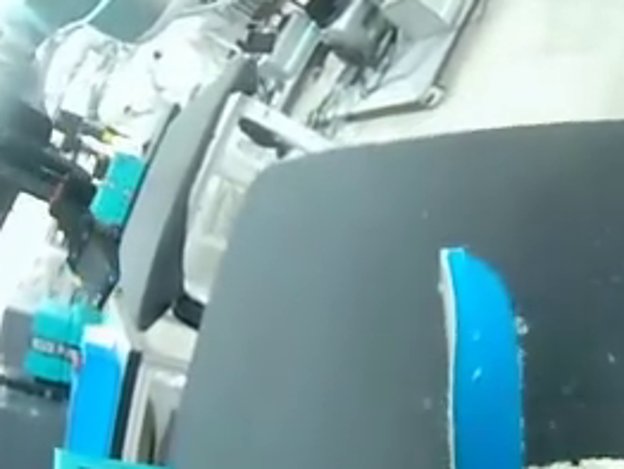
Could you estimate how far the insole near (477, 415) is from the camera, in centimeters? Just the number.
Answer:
7.2
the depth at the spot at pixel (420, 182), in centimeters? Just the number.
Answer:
33.0
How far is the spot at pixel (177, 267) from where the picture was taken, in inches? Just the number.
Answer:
46.9
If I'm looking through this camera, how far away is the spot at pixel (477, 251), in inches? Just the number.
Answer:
10.1
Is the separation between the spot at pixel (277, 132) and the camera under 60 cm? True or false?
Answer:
false
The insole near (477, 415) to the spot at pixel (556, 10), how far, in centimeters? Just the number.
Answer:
169.9
